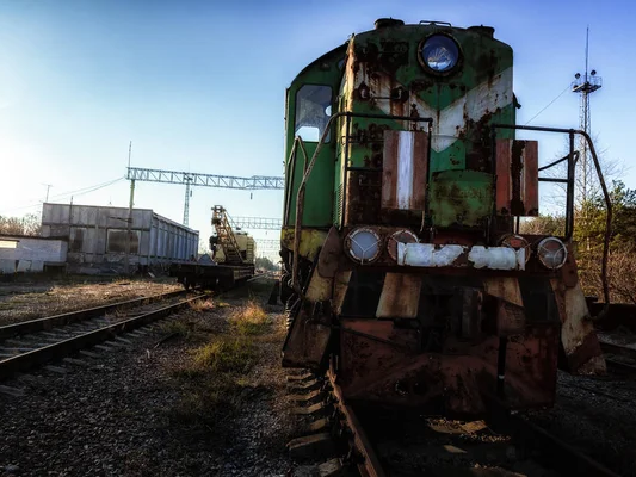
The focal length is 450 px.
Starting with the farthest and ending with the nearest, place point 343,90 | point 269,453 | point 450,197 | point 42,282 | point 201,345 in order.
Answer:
point 42,282 → point 201,345 → point 343,90 → point 450,197 → point 269,453

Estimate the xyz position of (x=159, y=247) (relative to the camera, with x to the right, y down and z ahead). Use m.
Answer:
(-10.69, 0.60, 30.35)

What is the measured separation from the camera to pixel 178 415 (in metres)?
3.93

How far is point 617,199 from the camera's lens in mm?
18937

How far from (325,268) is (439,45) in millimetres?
2622

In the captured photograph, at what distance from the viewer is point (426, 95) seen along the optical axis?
14.4 feet

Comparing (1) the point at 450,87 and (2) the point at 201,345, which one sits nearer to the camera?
(1) the point at 450,87

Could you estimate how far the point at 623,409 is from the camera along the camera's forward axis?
4.55 m

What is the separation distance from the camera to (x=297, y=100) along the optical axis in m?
5.86

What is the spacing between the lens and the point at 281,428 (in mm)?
3693

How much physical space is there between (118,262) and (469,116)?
2735 centimetres

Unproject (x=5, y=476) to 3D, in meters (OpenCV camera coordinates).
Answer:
(-1.96, 1.50, 2.84)

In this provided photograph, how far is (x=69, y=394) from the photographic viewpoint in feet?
15.0

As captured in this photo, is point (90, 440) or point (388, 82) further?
point (388, 82)

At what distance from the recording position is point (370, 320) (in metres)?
3.26

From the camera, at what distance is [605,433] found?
12.3 ft

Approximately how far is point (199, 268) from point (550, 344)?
14.9m

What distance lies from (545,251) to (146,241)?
27988 mm

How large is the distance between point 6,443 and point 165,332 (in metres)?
5.10

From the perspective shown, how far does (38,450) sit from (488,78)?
16.5ft

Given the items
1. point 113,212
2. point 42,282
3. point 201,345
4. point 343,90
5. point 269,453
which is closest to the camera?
point 269,453

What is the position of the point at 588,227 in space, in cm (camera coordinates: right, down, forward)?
(1134, -48, 1858)
